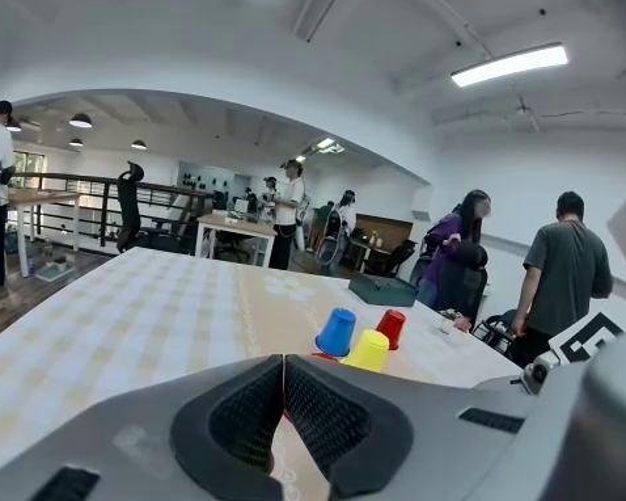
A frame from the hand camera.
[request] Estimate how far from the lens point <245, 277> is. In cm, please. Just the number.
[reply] 59
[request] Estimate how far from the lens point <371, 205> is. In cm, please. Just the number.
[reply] 440
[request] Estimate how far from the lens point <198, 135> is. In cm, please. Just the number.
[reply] 395
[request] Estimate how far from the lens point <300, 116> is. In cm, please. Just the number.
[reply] 215
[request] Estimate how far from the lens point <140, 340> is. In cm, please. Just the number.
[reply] 21
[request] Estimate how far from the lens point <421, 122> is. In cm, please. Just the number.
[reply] 278
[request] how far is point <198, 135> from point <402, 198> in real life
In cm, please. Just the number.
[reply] 486
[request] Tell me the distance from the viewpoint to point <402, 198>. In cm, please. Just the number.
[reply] 370
